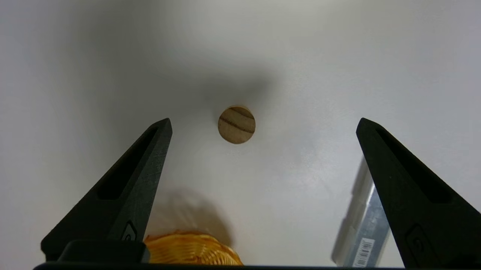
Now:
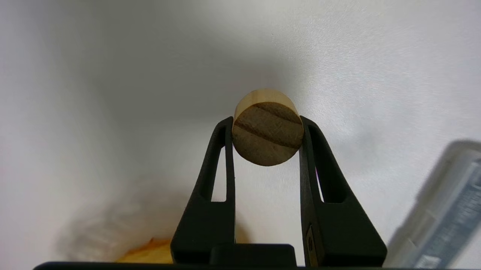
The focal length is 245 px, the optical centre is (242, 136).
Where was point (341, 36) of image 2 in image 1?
[286, 80]
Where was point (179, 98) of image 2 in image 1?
[179, 119]
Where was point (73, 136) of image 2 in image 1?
[97, 149]
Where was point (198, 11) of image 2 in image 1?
[196, 64]
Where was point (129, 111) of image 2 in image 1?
[143, 129]
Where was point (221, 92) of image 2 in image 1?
[210, 115]
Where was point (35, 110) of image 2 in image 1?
[71, 129]
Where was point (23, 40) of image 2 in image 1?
[75, 80]
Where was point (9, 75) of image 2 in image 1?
[59, 103]
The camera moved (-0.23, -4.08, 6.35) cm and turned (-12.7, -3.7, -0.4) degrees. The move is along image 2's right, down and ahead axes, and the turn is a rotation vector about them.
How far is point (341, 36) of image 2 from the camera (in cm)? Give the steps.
Same point in image 1: (286, 80)
Lens distortion: small
Corrected for the turn = (286, 80) rotated by (12.7, 3.7, 0.4) degrees = (308, 18)
Parallax in x = 308 − 341 = -33 px
Pixels from centre = 308 − 242 = 66 px
Depth = (focal length × move right − pixels from centre × move ahead) ÷ parallax = (245 × (-0.23) − 66 × 6.35) ÷ (-33) = (-56.35 − 419.1) ÷ (-33) = -475.45 ÷ (-33) = 14.4 cm
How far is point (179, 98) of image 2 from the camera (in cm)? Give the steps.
Same point in image 1: (179, 119)
Lens distortion: small
Corrected for the turn = (179, 119) rotated by (12.7, 3.7, 0.4) degrees = (194, 63)
Parallax in y = 63 − 98 = -35 px
Pixels from centre = 63 − 136 = -73 px
Depth = (focal length × move down − pixels from centre × move ahead) ÷ parallax = (245 × (-4.08) − (-73) × 6.35) ÷ (-35) = (-999.6 − (-463.55)) ÷ (-35) = -536.05 ÷ (-35) = 15.3 cm
